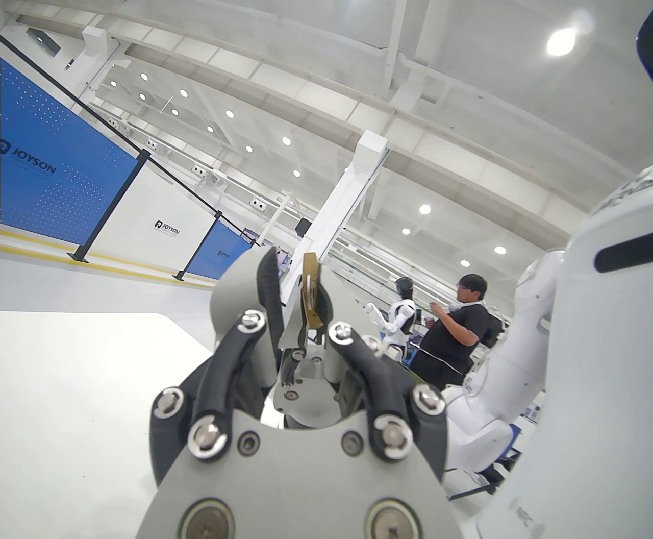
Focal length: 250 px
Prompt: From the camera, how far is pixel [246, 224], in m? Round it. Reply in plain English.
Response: The camera sees pixel [246, 224] at a depth of 6.2 m.

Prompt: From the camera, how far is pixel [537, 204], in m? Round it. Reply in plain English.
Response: The camera sees pixel [537, 204] at a depth of 3.1 m.

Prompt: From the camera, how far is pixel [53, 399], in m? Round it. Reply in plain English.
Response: The camera sees pixel [53, 399] at a depth of 0.3 m.

